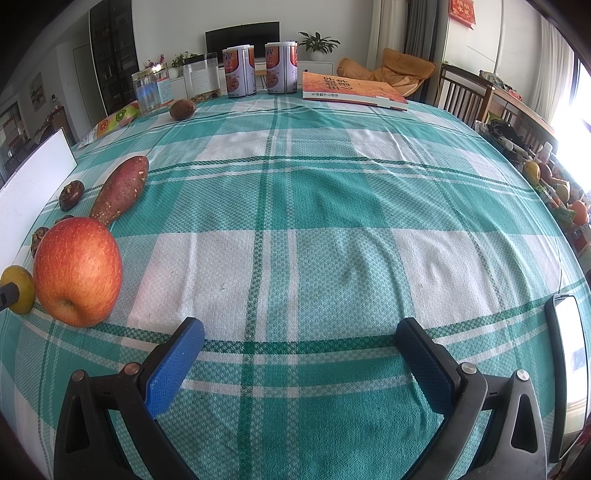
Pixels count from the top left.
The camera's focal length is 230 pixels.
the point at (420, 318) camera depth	0.111 metres
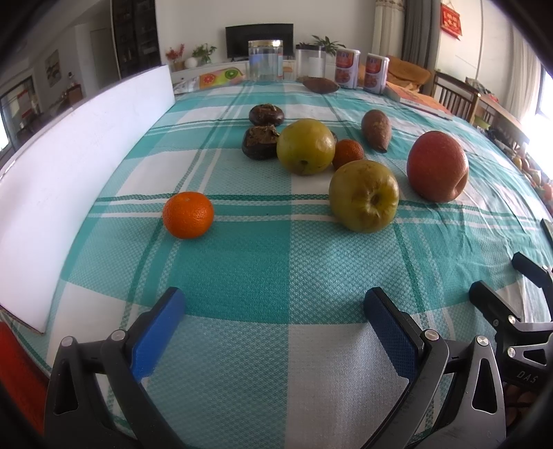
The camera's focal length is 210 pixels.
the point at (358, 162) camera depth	0.120 metres
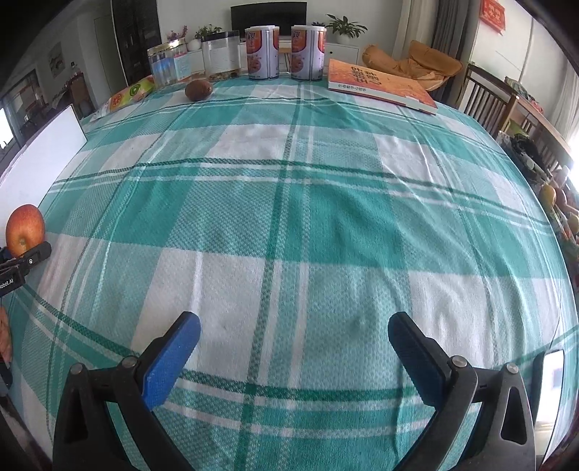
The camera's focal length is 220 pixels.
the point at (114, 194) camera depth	0.170 metres
